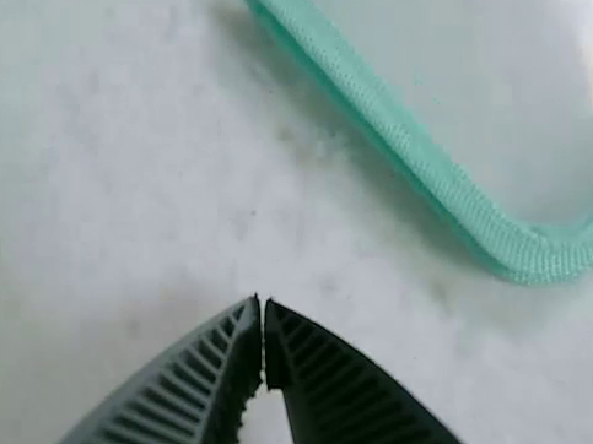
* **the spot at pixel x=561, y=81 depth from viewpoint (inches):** 6.4
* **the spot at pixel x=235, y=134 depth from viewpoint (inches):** 6.7
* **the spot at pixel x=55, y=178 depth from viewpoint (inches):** 6.8
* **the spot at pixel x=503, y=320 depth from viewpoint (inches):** 5.9
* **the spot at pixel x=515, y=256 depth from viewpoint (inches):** 5.5
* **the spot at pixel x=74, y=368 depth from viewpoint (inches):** 6.2
